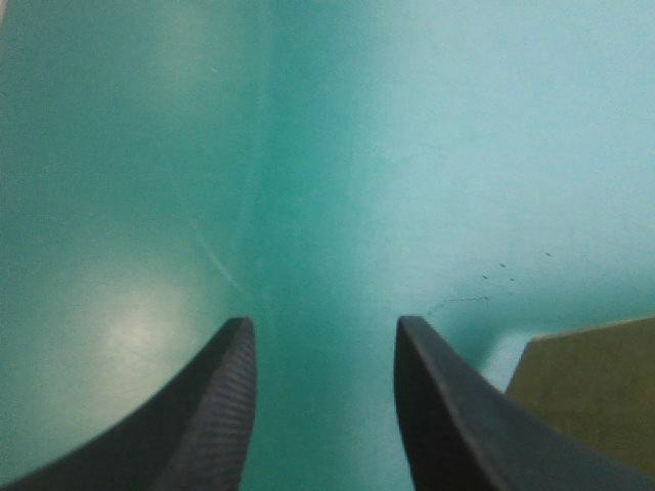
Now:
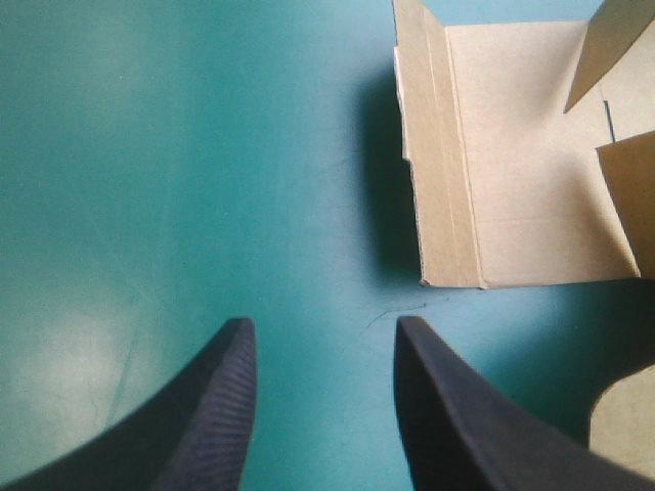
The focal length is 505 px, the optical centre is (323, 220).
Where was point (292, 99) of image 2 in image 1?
[363, 90]
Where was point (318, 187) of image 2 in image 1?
[386, 177]
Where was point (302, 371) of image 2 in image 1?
[364, 354]
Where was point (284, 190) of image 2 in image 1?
[351, 179]
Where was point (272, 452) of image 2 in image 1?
[333, 428]
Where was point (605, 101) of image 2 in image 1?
out of view
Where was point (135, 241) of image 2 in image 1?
[211, 223]
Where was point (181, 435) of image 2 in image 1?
on the gripper
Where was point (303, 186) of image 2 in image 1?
[371, 176]
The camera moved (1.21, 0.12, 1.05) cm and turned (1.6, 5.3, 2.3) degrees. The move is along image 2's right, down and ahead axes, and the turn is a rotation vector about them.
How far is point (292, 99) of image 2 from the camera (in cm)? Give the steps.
Match in image 1: (363, 90)
Lens distortion: small
With the camera's turn undone = (363, 90) rotated by (-1.6, -5.3, -2.3) degrees = (311, 105)
Disparity in x = 311 − 292 = 19 px
Pixels from centre = 311 − 323 = -12 px
Depth = (focal length × move right − pixels from centre × move ahead) ÷ disparity = (505 × 1.21 − (-12) × 1.05) ÷ 19 = (611.05 − (-12.6)) ÷ 19 = 623.65 ÷ 19 = 32.8 cm
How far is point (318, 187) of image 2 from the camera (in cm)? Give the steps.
Match in image 1: (386, 177)
Lens distortion: small
With the camera's turn undone = (386, 177) rotated by (-1.6, -5.3, -2.3) degrees = (337, 190)
Disparity in x = 337 − 318 = 19 px
Pixels from centre = 337 − 323 = 14 px
Depth = (focal length × move right − pixels from centre × move ahead) ÷ disparity = (505 × 1.21 − 14 × 1.05) ÷ 19 = (611.05 − 14.7) ÷ 19 = 596.35 ÷ 19 = 31.4 cm
